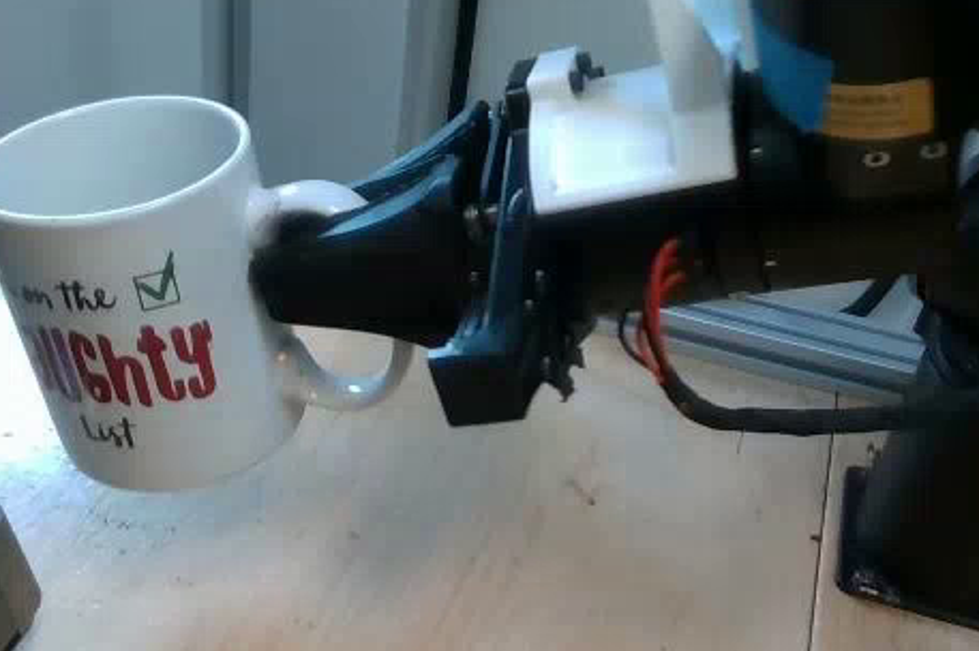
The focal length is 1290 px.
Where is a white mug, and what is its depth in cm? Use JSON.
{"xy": [123, 213], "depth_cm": 33.6}
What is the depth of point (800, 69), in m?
0.29
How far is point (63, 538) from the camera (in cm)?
45.1
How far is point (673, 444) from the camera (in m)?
0.54
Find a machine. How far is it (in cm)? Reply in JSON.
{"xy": [862, 110], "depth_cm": 28.8}
